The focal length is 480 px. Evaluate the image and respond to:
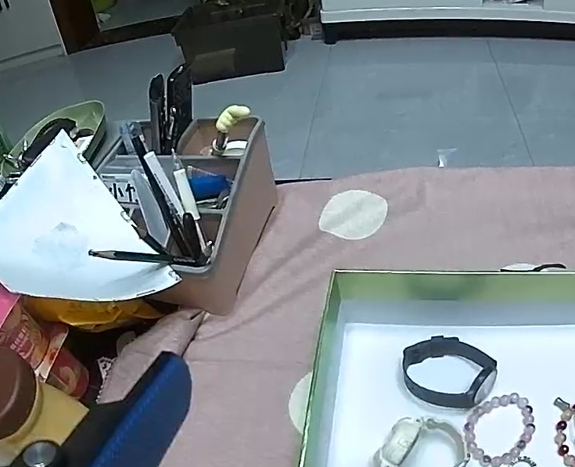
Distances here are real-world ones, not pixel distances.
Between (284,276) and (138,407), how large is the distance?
0.36 m

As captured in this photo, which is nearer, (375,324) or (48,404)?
(48,404)

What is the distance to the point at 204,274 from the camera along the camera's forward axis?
39.3 centimetres

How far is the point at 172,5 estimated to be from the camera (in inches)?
99.06

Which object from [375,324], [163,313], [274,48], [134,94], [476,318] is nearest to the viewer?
[476,318]

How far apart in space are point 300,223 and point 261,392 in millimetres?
189

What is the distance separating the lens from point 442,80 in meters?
1.47

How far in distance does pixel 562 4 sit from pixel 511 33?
24.4 centimetres

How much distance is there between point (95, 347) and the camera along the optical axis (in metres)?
0.44

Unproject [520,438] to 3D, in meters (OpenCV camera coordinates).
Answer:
(0.164, 0.154, 0.300)

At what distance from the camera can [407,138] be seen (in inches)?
50.97

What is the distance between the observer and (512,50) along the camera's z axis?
1.56m

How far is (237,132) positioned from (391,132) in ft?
3.08

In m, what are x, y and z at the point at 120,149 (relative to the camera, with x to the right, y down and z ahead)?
(-0.181, -0.087, 0.489)

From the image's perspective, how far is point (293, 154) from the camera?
4.380 ft

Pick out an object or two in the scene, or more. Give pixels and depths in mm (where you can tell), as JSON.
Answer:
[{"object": "green-rimmed white box", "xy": [333, 339]}, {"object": "pink bead bracelet", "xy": [499, 429]}, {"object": "black watch", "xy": [447, 370], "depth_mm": 355}, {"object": "white watch", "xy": [418, 453]}]

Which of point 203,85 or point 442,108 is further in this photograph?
point 203,85

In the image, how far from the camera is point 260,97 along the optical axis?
158.2 cm
